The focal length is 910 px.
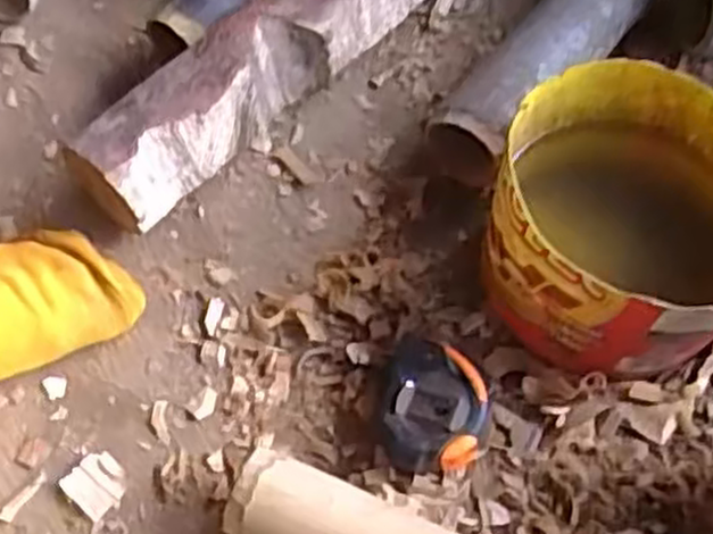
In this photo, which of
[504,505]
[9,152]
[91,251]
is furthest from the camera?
[9,152]

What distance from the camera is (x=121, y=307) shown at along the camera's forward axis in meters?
0.532

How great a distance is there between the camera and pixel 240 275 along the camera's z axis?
560mm

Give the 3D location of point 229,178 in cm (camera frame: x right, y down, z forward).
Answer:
(-8.4, -5.8, 59.2)

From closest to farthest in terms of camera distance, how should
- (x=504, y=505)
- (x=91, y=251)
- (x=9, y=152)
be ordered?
1. (x=504, y=505)
2. (x=91, y=251)
3. (x=9, y=152)

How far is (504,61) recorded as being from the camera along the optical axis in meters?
0.559

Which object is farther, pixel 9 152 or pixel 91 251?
pixel 9 152

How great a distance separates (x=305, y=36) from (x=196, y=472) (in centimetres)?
27.4

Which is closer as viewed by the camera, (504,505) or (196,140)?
(504,505)

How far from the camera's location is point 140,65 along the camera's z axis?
63.8cm

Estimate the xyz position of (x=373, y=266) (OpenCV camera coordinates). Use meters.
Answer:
(0.010, 0.000, 0.551)

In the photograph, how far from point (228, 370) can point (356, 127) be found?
0.186 m

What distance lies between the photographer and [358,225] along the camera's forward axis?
572mm

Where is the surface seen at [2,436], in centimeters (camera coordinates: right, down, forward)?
(-20.3, 9.7, 50.8)

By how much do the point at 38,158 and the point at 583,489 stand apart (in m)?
0.399

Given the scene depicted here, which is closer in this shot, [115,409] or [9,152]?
[115,409]

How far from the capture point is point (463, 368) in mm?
494

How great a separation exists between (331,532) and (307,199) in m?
0.226

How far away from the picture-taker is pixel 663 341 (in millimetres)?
474

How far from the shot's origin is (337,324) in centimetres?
53.6

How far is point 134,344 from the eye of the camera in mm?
538

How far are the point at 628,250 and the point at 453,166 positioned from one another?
0.123 meters

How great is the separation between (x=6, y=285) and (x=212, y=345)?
0.404 feet
